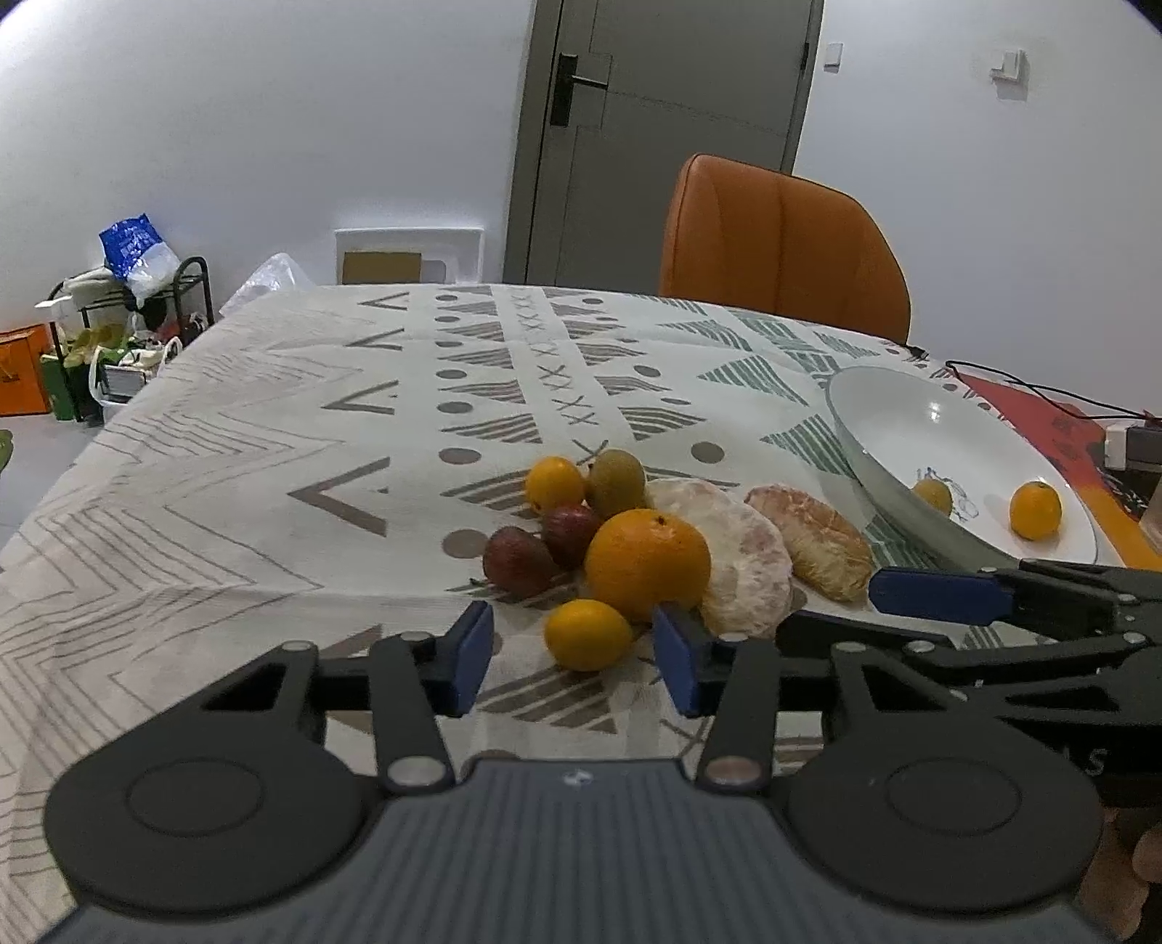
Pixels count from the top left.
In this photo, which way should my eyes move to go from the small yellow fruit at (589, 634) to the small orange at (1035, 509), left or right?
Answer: right
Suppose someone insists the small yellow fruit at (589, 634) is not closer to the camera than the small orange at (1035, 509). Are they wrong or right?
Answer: wrong
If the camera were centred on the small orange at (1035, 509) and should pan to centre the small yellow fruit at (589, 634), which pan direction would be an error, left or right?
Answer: right
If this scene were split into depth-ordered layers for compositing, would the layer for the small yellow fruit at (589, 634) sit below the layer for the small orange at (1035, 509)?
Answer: no
